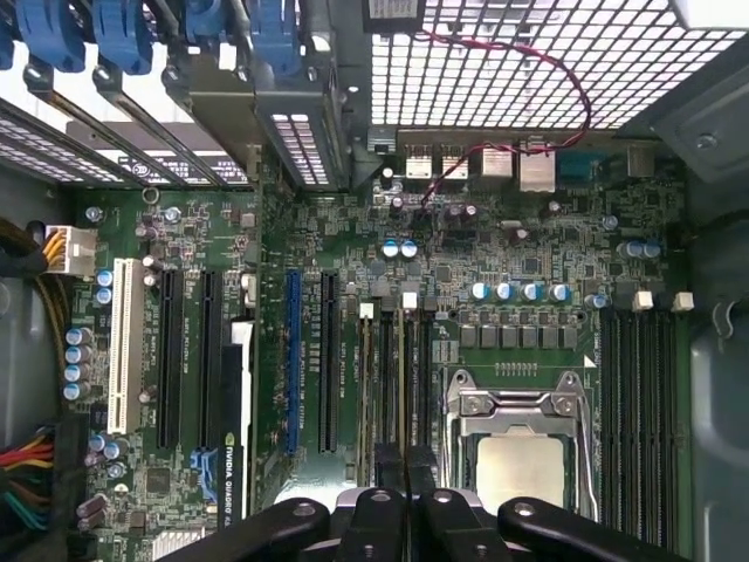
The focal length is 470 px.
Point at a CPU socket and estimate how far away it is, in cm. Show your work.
Pixel: (515, 450)
Opposite edges: (444, 443), (591, 445)
Size in pixels = √((591 - 444)² + (445 - 443)²) = 147 px
Actual size ≈ 7.6 cm
Distance = focal length · actual size / size in pixels = 470 · 7.6 / 147 = 24.3 cm
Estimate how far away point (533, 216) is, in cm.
24.2
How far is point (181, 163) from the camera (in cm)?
20.3
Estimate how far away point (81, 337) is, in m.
0.230
